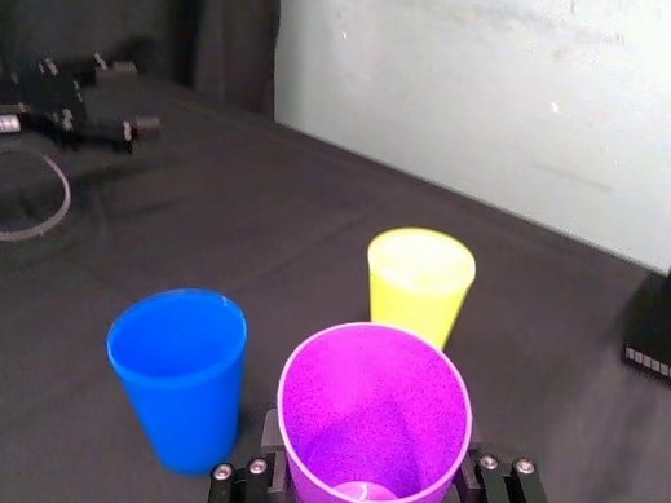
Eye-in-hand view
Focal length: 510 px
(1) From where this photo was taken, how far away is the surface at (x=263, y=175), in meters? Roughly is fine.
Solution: Estimated at 0.58 m.
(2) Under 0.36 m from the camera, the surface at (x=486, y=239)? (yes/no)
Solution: No
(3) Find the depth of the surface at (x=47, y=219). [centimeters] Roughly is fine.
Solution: 47 cm, roughly.
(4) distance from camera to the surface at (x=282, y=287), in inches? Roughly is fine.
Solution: The camera is 16 in from the surface at (x=282, y=287).
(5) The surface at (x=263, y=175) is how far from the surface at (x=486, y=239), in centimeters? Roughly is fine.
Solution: Roughly 25 cm in a straight line.
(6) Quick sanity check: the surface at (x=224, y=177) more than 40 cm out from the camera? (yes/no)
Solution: Yes
